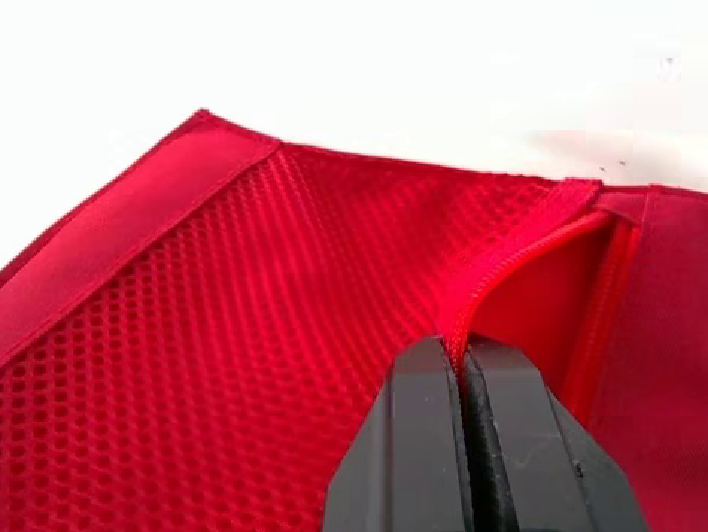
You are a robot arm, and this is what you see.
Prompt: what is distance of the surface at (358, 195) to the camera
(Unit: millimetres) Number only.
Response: 159

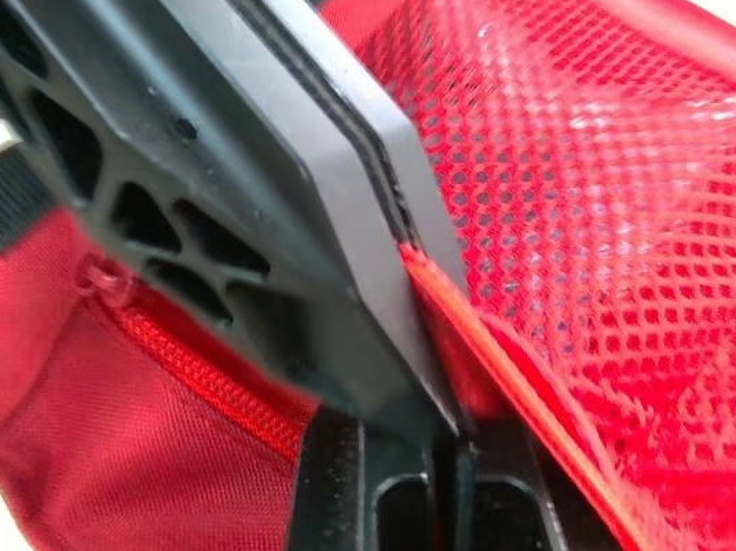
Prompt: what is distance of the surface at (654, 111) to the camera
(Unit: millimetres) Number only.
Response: 129

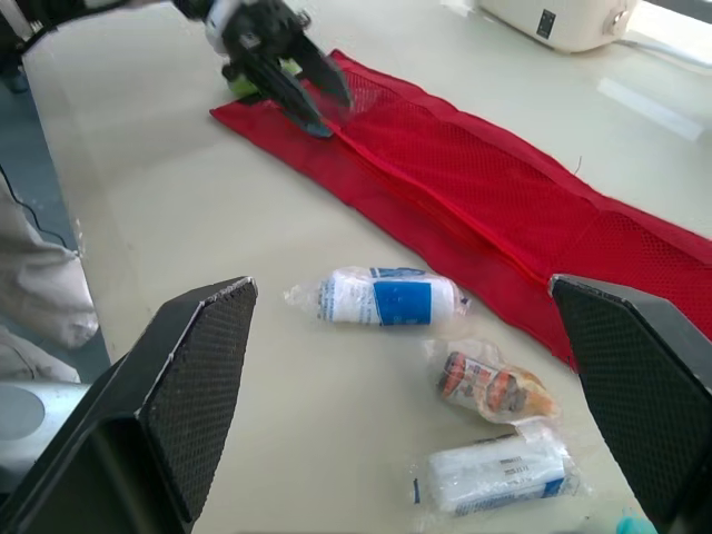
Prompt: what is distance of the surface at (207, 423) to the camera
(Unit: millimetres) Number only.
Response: 72

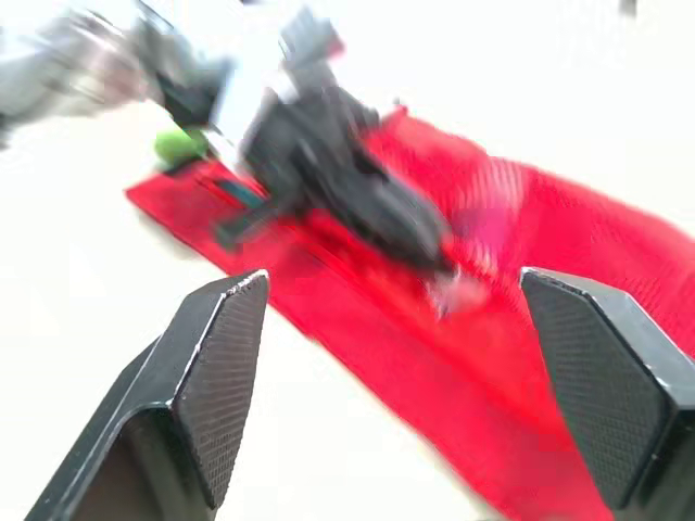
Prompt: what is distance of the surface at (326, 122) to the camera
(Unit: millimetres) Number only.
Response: 191

